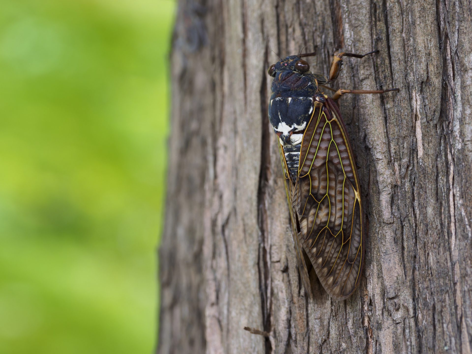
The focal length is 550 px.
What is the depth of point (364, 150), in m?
0.127
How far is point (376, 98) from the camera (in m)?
0.127
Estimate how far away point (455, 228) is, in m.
0.113
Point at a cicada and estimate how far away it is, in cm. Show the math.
Location: (319, 173)
Endpoints: (301, 54), (340, 298)
Size in the image = √((340 - 301)² + (298 - 54)²) = 247 px
Actual size ≈ 5.9 cm
Depth = focal length × actual size / size in the image = 550 × 5.9 / 247 = 13.1 cm
